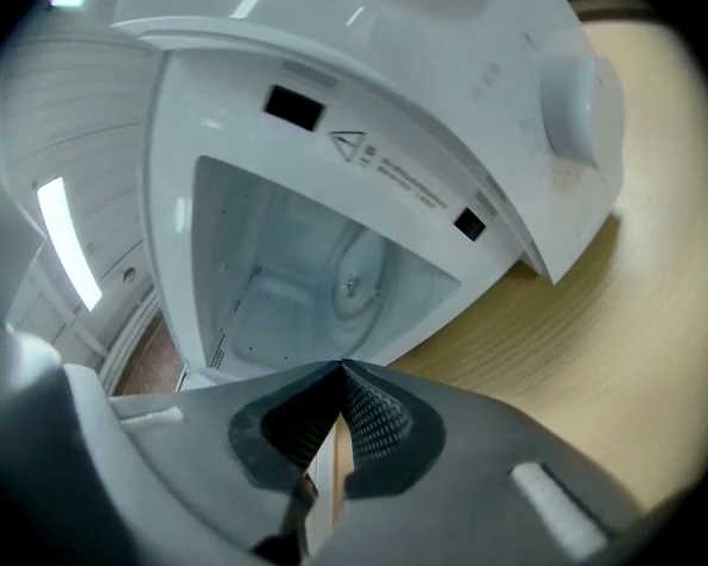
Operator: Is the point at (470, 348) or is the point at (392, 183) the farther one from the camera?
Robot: point at (470, 348)
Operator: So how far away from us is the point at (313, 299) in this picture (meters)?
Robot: 0.439
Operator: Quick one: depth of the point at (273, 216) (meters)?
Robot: 0.334
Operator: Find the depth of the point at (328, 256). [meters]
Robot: 0.422
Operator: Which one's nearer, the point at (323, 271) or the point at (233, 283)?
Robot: point at (233, 283)
